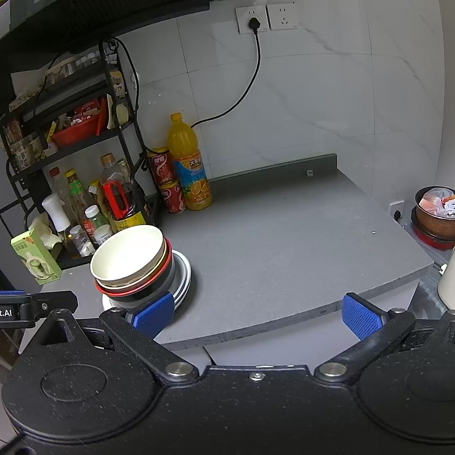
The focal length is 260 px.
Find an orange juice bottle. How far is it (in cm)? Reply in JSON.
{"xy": [182, 139], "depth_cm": 60.9}
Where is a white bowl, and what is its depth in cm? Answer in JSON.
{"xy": [130, 253], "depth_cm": 46.4}
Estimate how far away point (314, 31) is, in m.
0.564
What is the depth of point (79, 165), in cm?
63.7
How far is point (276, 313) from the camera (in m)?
0.421
